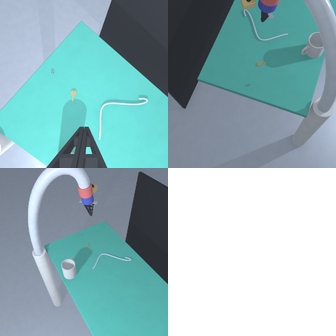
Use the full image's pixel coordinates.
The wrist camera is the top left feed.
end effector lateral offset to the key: left 2.5 in
